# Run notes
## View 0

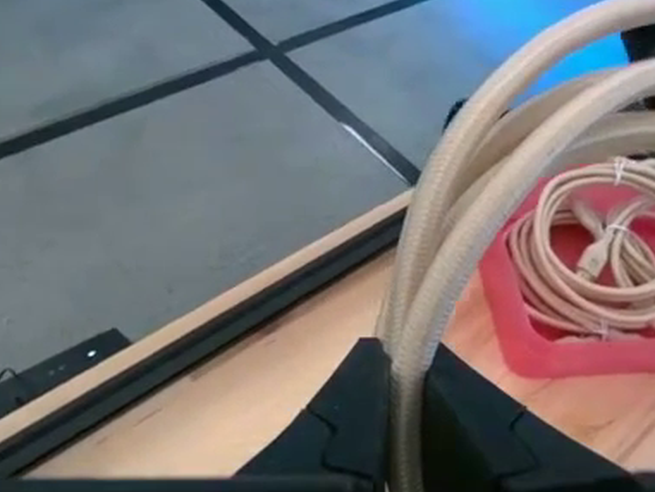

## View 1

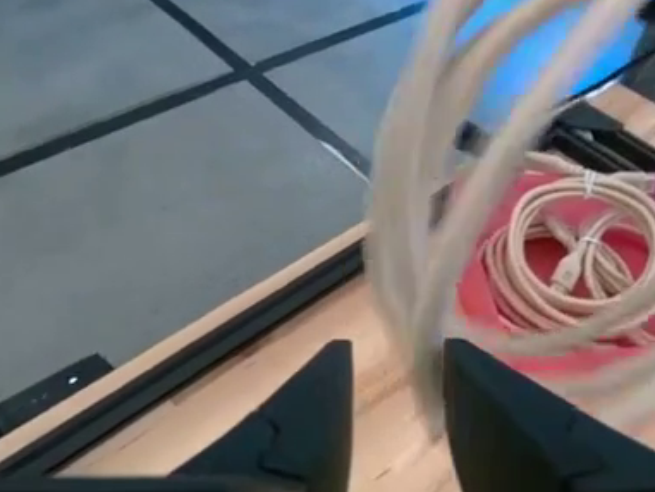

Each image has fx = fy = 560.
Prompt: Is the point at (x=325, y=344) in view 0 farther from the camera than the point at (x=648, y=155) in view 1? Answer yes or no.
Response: no

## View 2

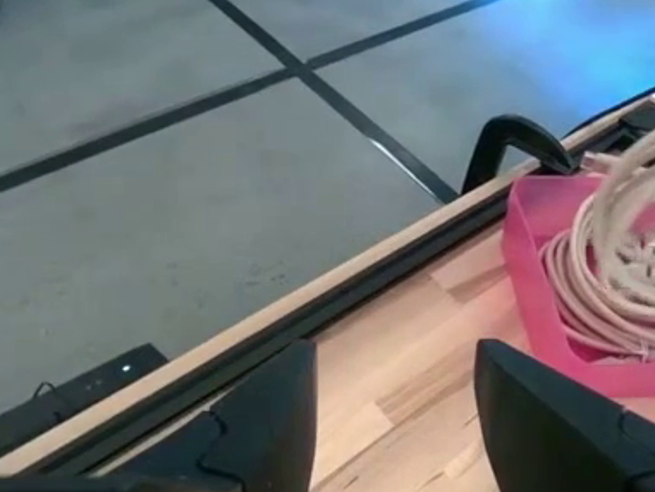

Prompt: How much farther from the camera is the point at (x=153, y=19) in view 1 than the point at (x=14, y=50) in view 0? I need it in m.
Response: 0.33 meters

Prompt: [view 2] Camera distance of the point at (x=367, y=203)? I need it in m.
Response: 1.79 meters

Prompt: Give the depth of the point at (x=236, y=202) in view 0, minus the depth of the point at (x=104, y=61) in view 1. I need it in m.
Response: -0.52 meters

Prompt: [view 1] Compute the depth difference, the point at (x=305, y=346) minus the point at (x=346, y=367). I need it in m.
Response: 0.35 meters

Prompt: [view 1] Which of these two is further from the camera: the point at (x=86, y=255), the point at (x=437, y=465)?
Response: the point at (x=86, y=255)

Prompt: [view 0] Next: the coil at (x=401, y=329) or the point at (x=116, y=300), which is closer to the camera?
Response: the coil at (x=401, y=329)

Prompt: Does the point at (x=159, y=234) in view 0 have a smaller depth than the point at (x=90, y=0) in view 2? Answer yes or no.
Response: yes

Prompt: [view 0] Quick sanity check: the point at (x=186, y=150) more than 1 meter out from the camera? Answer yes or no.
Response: yes

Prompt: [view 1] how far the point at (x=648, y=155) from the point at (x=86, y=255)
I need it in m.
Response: 1.44 meters

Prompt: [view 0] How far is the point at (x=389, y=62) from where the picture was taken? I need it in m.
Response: 2.27 meters

